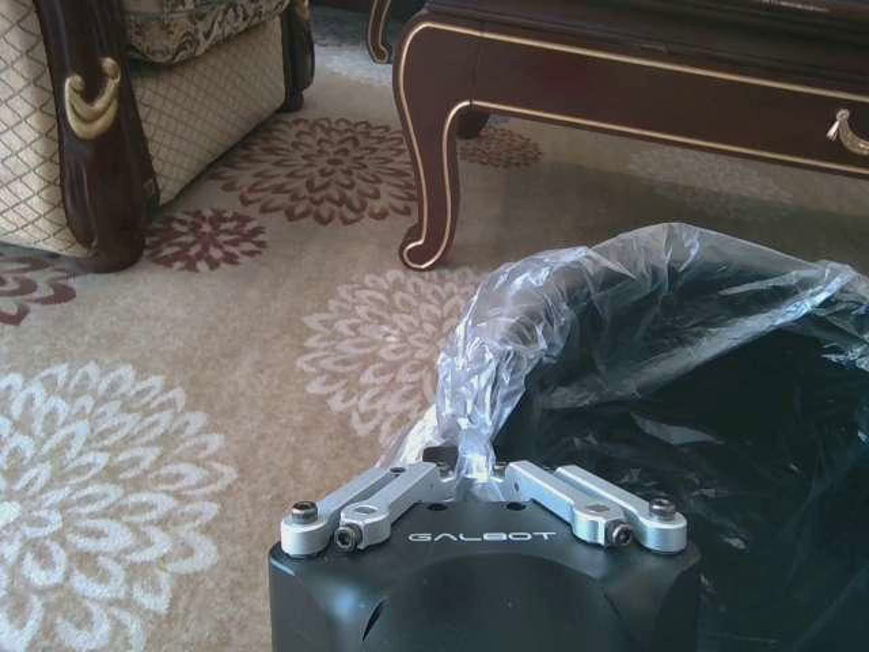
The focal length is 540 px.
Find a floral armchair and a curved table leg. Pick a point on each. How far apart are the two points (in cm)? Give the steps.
Floral armchair: at (125, 94), depth ≈ 79.0 cm
Curved table leg: at (436, 57), depth ≈ 75.9 cm
Offset in the image plane ≈ 46.5 cm
Depth offset = 79.0 − 75.9 = 3.1 cm
Straight-line distance = √(offset in the image plane² + depth offset²) = √(46.5² + 3.1²) = 46.6 cm
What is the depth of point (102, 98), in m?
0.739
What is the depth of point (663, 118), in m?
0.763
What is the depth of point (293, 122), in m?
1.454
